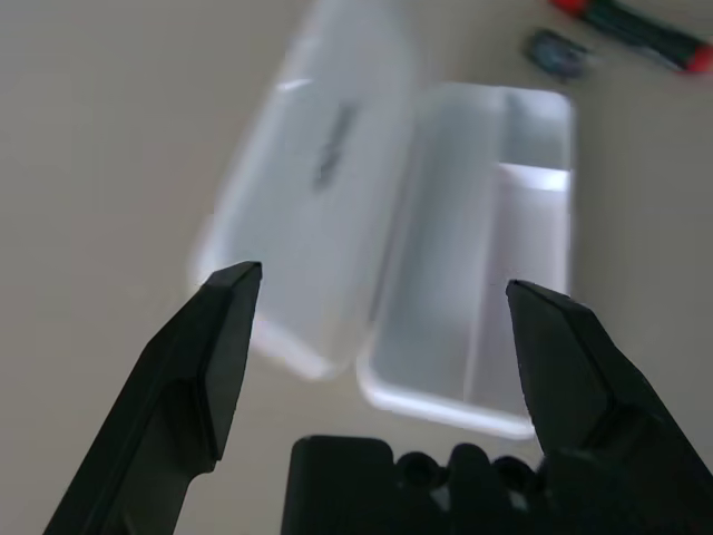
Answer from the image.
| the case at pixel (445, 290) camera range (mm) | 219 |
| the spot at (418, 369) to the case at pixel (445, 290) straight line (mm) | 42 |
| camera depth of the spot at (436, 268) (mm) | 226 |
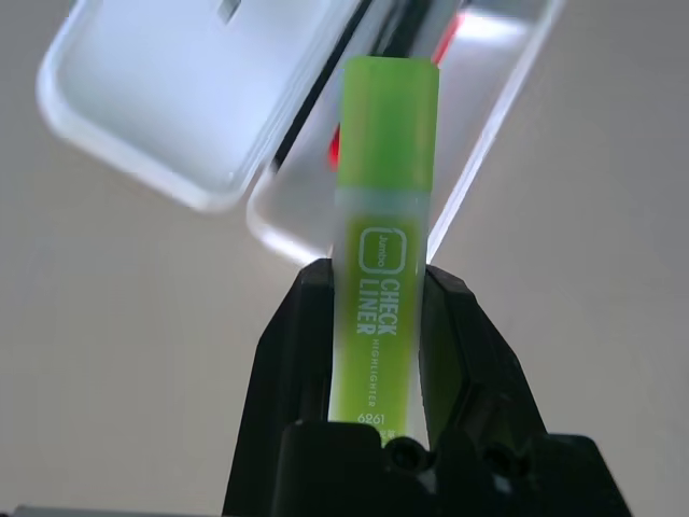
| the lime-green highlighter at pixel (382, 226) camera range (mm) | 107 |
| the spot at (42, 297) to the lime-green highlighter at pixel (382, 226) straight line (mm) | 219 |
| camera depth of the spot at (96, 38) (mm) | 146 |
